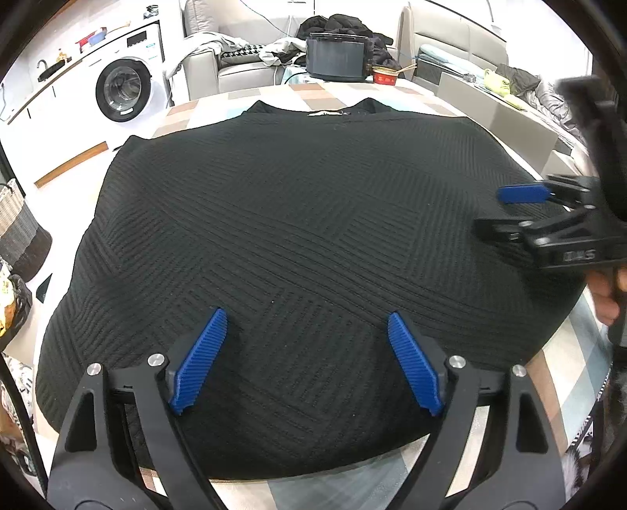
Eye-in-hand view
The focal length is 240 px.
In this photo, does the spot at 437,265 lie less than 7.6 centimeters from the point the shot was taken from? No
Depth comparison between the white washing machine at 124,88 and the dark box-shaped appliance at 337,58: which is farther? The white washing machine
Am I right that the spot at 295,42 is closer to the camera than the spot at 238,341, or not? No
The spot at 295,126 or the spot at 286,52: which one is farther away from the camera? The spot at 286,52
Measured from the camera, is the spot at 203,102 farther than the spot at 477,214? Yes
